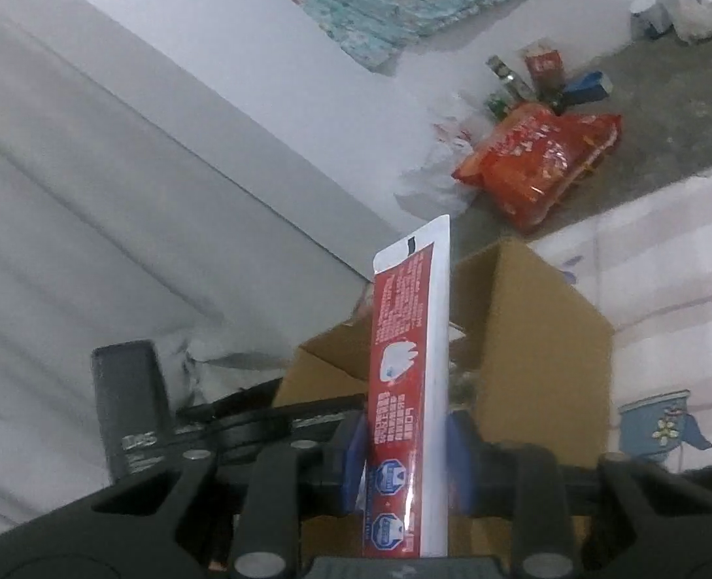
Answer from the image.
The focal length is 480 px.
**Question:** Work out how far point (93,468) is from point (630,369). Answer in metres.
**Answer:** 1.356

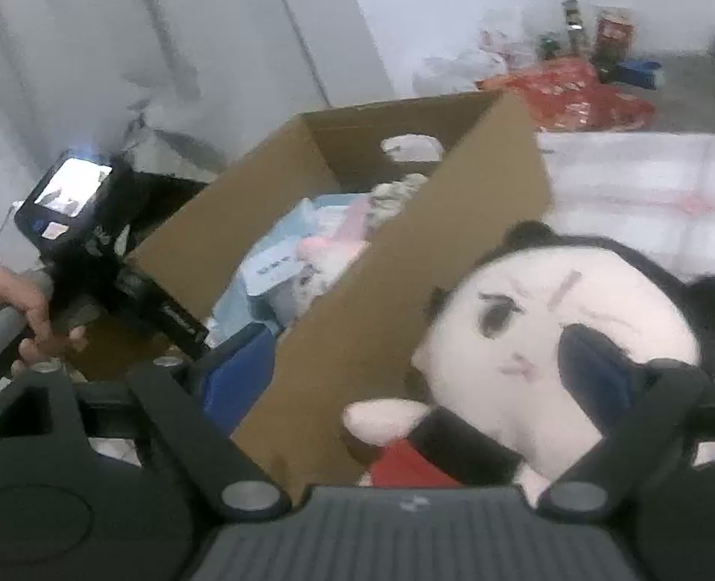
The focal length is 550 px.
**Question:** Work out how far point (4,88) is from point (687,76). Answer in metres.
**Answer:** 2.010

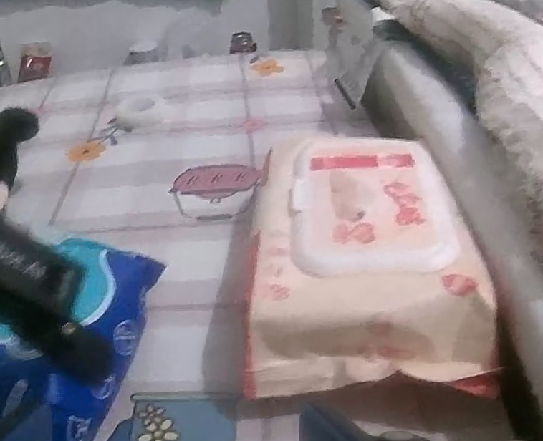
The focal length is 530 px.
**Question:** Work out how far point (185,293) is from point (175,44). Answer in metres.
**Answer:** 1.602

